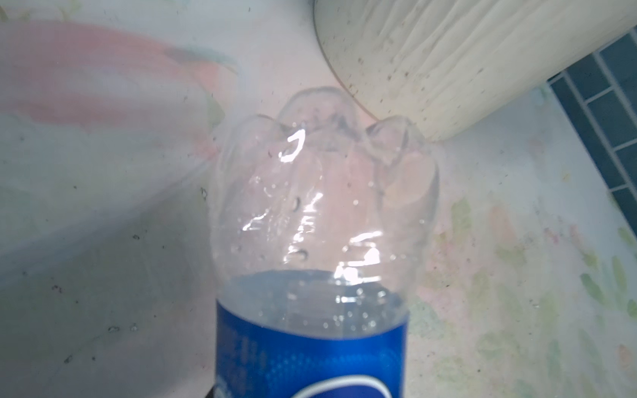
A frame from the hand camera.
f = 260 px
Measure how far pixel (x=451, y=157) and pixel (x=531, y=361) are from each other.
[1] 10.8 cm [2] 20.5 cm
2
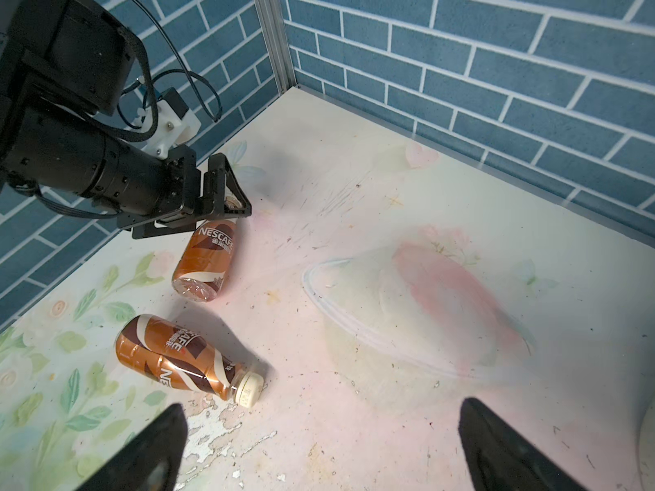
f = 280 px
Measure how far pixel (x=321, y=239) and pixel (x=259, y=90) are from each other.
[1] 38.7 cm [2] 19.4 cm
1
